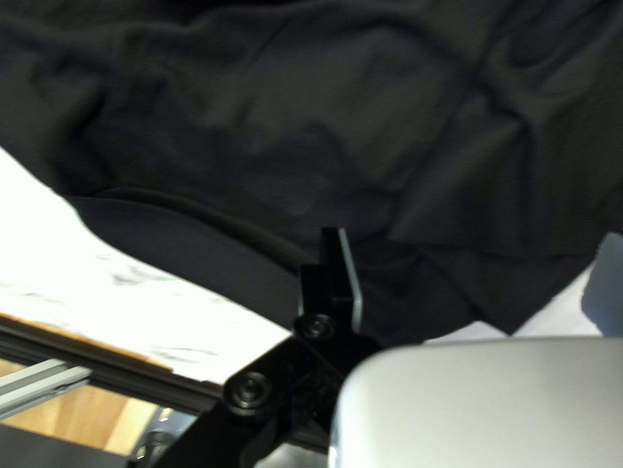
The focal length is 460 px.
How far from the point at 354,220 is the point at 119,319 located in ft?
0.557

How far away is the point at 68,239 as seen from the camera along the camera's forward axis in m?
0.247

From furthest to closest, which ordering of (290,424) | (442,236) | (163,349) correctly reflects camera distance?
(163,349) > (442,236) > (290,424)

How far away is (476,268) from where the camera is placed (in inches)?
8.79

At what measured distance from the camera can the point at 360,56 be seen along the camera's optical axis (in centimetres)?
18.2

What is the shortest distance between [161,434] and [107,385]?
8.8 centimetres

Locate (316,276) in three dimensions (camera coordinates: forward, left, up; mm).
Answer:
(128, -1, -12)

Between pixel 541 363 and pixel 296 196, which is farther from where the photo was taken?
pixel 296 196

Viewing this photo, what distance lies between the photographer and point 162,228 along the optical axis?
212 millimetres

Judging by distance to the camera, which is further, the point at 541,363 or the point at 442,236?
the point at 442,236

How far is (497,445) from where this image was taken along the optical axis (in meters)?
0.063

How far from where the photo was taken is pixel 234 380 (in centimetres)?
9.3

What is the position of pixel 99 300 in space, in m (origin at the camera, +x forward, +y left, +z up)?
(0.278, 0.133, -0.041)

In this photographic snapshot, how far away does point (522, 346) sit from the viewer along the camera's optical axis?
0.258 ft

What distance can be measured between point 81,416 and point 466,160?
1.190ft

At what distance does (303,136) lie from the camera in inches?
7.65

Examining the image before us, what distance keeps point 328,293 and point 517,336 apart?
8.97 inches

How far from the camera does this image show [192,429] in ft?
0.285

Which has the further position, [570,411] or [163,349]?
[163,349]

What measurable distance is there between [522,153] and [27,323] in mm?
306

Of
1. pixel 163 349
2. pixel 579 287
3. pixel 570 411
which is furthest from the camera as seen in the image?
pixel 163 349

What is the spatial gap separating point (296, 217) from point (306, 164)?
36 millimetres

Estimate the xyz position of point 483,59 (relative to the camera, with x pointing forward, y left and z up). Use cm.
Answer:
(17.6, -6.4, 6.5)
